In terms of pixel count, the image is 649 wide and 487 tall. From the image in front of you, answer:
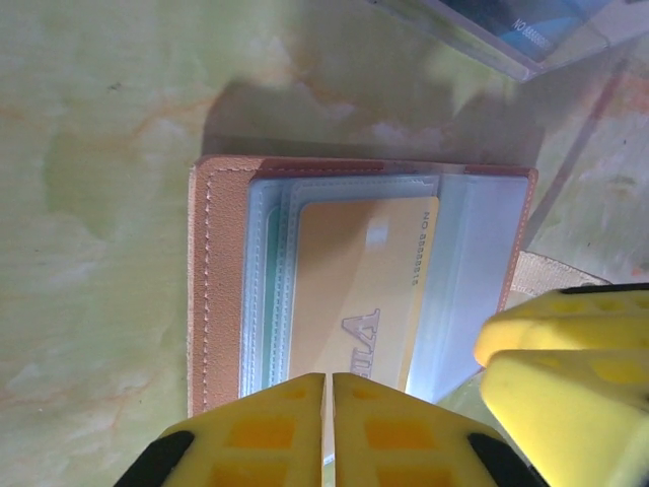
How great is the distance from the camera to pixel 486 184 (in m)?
0.146

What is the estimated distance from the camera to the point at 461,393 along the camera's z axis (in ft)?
0.707

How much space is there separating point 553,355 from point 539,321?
23 mm

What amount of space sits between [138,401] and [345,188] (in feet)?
0.239

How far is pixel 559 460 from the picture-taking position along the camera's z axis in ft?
0.304

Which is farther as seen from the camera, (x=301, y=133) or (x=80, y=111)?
(x=301, y=133)

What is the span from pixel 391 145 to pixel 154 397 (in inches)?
3.83

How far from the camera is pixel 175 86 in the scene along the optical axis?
81 millimetres

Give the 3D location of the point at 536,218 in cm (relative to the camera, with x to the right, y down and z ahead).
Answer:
(11.3, -1.3, 21.1)

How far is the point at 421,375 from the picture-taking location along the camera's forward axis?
0.506 feet

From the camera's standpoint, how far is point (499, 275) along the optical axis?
176 mm

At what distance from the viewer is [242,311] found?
0.097 m

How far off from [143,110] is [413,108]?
0.269 ft

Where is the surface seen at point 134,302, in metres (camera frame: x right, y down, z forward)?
(-0.042, 0.013, 0.088)

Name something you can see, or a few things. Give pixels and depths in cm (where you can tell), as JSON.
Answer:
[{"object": "card holder", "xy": [212, 284], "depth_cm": 9.3}, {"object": "yellowish credit card", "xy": [356, 294], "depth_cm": 11.6}, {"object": "clear plastic box", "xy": [507, 30]}]

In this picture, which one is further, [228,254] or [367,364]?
[367,364]

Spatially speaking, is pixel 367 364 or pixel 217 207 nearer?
pixel 217 207

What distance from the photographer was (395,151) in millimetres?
127
